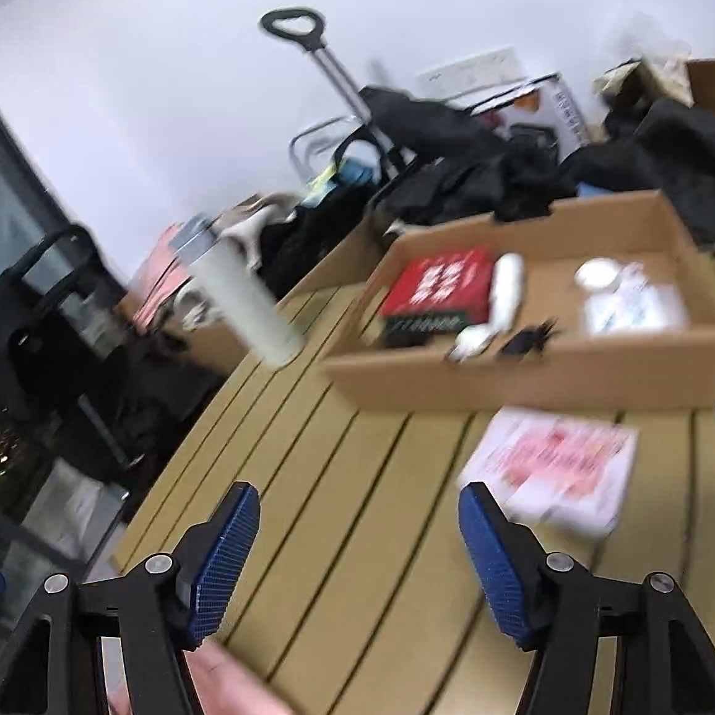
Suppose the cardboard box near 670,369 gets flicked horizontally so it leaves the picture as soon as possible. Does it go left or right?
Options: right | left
right

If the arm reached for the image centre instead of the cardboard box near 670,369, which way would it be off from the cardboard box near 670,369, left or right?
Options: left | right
left

